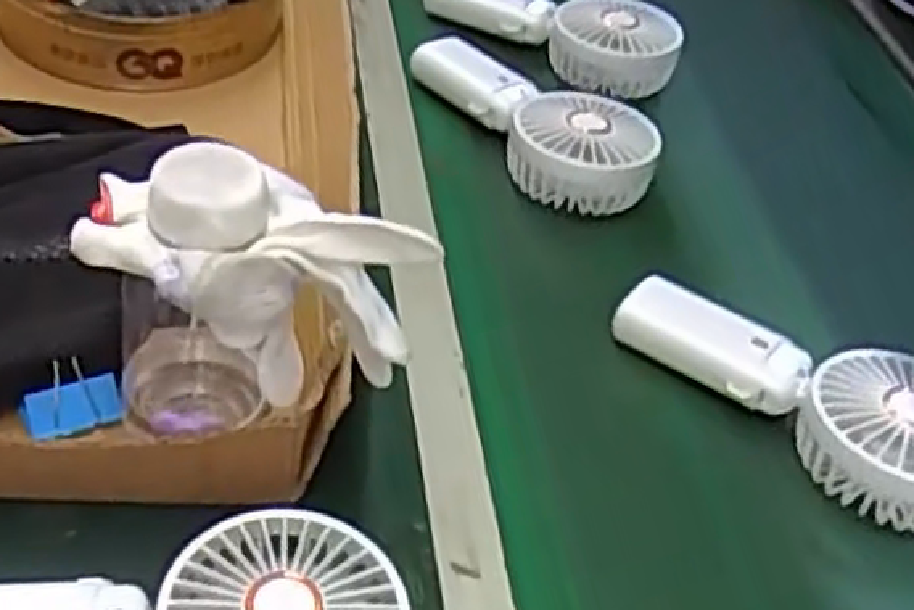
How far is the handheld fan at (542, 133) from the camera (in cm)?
75.1
